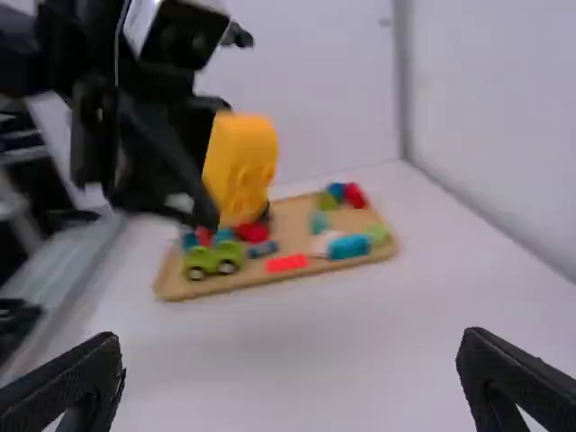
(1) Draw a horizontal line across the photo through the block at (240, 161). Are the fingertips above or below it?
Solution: below
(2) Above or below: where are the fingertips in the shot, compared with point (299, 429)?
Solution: above
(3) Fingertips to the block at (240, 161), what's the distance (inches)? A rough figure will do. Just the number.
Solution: 4
